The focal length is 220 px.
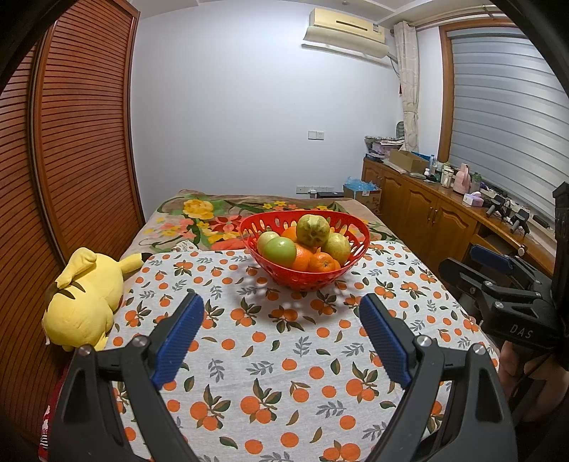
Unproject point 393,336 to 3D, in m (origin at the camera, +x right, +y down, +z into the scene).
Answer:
(0.046, 0.042, 0.076)

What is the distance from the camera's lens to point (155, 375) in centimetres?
5.7

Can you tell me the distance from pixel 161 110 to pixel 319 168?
1.789 m

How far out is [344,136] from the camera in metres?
2.110

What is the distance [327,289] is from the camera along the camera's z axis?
40.9 cm

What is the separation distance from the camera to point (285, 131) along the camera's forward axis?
201.0cm

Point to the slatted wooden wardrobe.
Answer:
[71, 142]

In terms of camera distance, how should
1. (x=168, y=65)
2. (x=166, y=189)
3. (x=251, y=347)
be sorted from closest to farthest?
(x=251, y=347) < (x=168, y=65) < (x=166, y=189)

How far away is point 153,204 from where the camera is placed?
2139mm

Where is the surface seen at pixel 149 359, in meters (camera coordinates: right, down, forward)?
(-0.051, 0.047, 0.062)

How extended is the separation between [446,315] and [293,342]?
0.309 meters

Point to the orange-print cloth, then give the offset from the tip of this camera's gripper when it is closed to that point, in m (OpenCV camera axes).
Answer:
(285, 355), offset (0.004, 0.137, 0.151)

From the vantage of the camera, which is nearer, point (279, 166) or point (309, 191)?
point (279, 166)

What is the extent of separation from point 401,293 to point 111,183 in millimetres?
1253

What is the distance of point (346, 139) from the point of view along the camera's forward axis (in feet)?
6.984

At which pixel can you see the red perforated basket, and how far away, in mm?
(304, 249), 381 mm

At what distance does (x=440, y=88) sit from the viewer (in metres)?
1.284

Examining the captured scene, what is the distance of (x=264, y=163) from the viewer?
2154 millimetres

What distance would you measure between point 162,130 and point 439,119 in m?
2.698

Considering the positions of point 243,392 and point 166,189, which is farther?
point 166,189

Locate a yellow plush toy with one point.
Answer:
(84,302)
